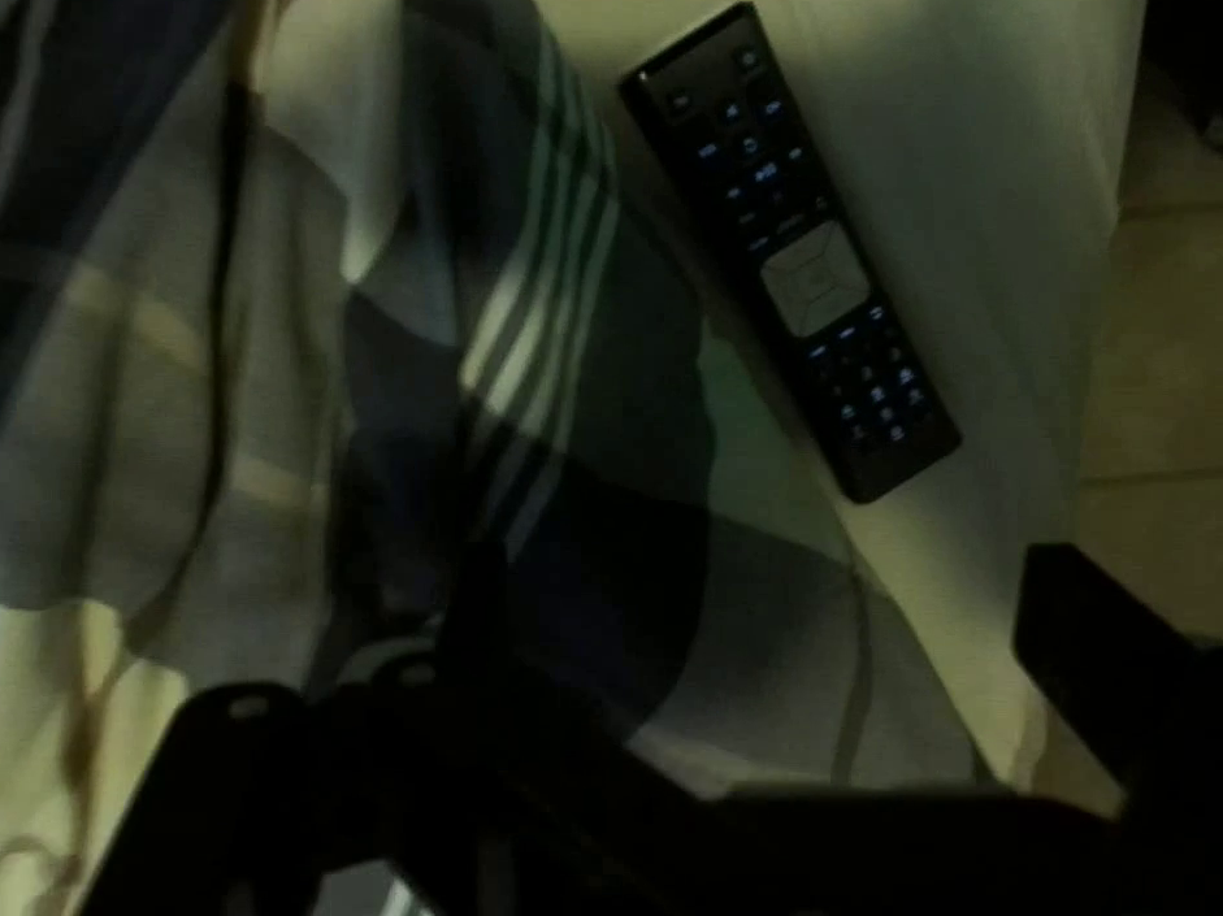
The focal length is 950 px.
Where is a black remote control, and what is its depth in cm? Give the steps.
Position in the image: (797, 260)
Endpoints: (681, 39), (903, 481)
Apparent span = sqrt((903 - 681)^2 + (481 - 39)^2) = 495 px
True span ≈ 18.5 cm
Depth = focal length * true span / apparent span = 950 * 18.5 / 495 = 35.5 cm
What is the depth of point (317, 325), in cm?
23.9
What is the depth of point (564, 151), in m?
0.245
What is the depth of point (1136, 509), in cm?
116.0
